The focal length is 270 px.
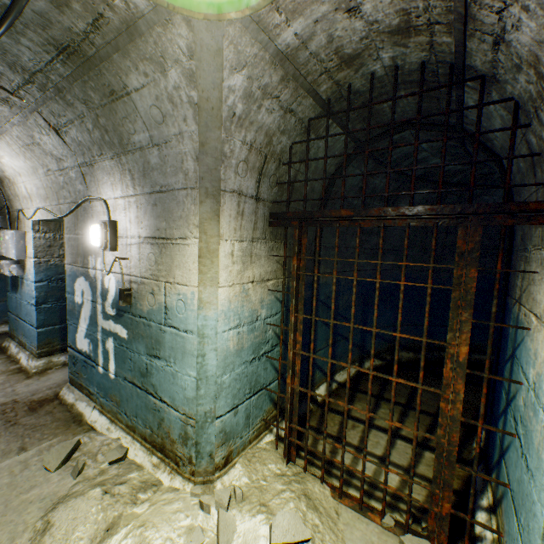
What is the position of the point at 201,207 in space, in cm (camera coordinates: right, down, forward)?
(-47, -43, 180)

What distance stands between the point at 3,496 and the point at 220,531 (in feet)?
5.48

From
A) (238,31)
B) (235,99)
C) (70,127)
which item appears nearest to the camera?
(238,31)

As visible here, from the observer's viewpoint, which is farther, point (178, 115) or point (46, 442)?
point (46, 442)

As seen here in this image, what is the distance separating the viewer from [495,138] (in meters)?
1.99

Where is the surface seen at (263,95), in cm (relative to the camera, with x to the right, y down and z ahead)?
(-5, -110, 170)

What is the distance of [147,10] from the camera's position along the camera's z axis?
1.28 m

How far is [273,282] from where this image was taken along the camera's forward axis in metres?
2.45

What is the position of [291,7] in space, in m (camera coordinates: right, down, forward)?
(0.09, -1.26, 1.29)

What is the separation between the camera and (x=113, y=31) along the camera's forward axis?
143cm

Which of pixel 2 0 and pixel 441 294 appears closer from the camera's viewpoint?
pixel 2 0

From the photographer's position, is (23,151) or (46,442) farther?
(23,151)

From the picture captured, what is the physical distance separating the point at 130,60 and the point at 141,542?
9.00 feet

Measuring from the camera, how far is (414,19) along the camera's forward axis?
4.42 ft

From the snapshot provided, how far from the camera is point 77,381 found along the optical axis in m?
3.12

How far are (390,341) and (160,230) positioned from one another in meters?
4.21

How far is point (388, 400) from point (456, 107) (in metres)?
3.21

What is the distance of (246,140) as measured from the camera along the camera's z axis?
1.83 meters

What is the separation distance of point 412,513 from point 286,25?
10.4 feet

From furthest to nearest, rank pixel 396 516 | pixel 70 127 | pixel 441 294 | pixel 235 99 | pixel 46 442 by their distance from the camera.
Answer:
pixel 441 294
pixel 46 442
pixel 70 127
pixel 396 516
pixel 235 99

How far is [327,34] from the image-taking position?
1478mm

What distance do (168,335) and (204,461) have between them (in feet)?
3.15

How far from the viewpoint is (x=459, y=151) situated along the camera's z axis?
296 centimetres
